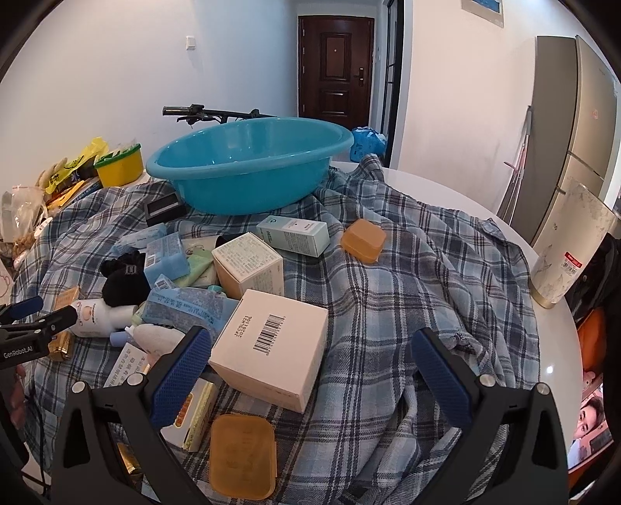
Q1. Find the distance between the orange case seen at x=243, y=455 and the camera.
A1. 108 mm.

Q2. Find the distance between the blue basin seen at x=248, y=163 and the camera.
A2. 231 mm.

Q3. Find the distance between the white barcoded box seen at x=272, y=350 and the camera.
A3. 125 mm.

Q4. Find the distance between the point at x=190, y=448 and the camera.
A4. 104 mm.

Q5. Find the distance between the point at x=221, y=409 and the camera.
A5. 143 mm.

